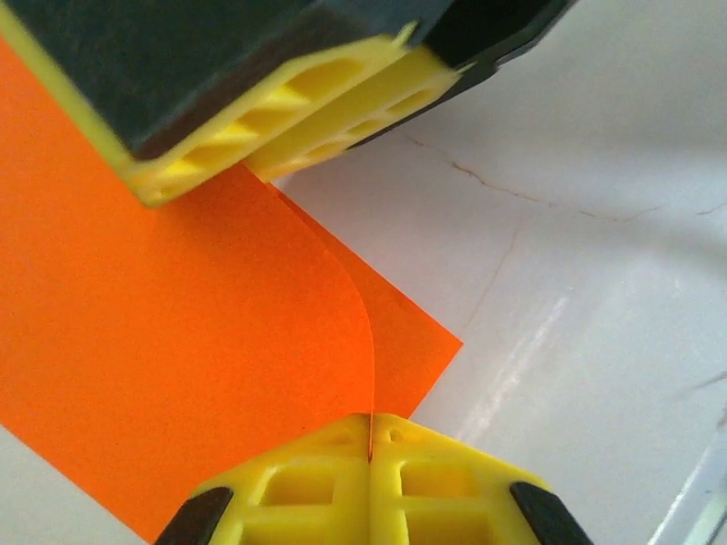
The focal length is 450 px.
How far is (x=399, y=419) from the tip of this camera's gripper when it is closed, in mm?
11

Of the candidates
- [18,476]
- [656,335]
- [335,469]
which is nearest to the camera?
[335,469]

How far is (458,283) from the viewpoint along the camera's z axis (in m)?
0.143

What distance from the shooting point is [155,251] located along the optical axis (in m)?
0.133

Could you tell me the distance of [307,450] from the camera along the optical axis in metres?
0.074

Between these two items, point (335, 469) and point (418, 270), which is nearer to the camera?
point (335, 469)

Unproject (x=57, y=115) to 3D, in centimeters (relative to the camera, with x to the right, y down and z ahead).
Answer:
(-9.4, -4.8, 13.5)

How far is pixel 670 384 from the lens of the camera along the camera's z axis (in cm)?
14.5

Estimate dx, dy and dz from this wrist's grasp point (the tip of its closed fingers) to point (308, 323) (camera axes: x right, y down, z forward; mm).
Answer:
(-18, -20, 41)

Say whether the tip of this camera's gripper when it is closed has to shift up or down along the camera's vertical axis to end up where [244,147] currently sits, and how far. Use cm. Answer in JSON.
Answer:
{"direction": "up", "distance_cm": 5.4}

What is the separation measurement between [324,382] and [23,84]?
5.05 inches

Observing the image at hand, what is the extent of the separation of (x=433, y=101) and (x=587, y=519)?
132 millimetres

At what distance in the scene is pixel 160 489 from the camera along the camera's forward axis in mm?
124

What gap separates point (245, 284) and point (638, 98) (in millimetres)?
153

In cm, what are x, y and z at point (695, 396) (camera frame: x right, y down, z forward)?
(10.9, 4.1, 14.6)

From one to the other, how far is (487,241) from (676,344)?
0.072 metres

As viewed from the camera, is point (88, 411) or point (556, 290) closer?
point (88, 411)

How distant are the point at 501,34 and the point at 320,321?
0.089m

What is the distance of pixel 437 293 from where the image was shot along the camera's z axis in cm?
14.2

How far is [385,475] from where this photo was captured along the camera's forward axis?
0.066 m

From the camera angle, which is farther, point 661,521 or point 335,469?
point 661,521

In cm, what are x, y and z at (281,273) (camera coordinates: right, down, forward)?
(-2.5, 0.0, 13.5)

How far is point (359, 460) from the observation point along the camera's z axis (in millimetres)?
71

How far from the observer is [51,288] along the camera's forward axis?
0.423 feet

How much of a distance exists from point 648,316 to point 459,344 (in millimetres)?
66

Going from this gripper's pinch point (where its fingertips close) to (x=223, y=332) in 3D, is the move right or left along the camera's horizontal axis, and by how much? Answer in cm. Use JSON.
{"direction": "left", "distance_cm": 4.3}

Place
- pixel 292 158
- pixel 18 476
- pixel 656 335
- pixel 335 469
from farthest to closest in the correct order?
1. pixel 656 335
2. pixel 18 476
3. pixel 292 158
4. pixel 335 469
